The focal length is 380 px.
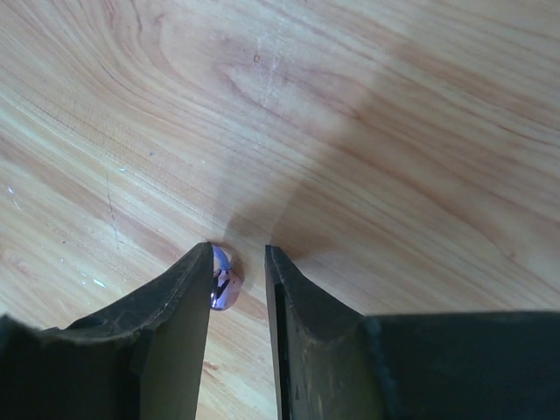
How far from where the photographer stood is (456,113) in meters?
0.10

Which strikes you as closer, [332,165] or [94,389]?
[94,389]

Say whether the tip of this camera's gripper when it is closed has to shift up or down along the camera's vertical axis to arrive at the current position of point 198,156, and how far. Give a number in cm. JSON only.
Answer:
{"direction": "up", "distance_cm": 3.8}

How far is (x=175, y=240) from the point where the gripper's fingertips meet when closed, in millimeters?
37

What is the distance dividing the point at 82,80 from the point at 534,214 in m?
0.16

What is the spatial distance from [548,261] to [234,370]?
0.15 m

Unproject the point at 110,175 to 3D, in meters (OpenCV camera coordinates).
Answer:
(-0.076, -0.016, 0.163)

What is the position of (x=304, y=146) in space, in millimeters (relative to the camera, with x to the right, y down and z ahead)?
(8, -21, 125)

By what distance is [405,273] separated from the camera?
0.13m

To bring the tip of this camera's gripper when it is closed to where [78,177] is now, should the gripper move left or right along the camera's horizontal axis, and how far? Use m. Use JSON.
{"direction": "left", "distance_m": 0.080}

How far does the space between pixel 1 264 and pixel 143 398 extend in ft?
0.79

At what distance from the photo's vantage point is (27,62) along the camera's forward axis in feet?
0.49

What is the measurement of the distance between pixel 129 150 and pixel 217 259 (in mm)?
59

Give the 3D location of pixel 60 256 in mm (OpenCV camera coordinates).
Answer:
(-127, 27, 209)

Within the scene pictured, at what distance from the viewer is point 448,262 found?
12.7cm

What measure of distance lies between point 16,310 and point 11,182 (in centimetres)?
12.5

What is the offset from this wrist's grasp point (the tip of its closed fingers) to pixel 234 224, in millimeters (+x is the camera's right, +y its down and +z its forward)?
(-3, -11, 3)

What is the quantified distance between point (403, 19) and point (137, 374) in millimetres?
102

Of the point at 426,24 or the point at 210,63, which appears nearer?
the point at 426,24

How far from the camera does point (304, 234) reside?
142 millimetres

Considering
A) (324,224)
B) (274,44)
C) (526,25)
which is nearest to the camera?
(526,25)

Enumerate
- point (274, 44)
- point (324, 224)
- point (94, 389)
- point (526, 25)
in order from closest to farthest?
1. point (94, 389)
2. point (526, 25)
3. point (274, 44)
4. point (324, 224)

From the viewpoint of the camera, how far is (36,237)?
0.21 meters

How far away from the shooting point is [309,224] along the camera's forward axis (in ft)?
0.46

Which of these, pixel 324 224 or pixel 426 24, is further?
pixel 324 224

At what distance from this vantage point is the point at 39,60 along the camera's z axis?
14.7cm

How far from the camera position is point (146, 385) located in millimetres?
64
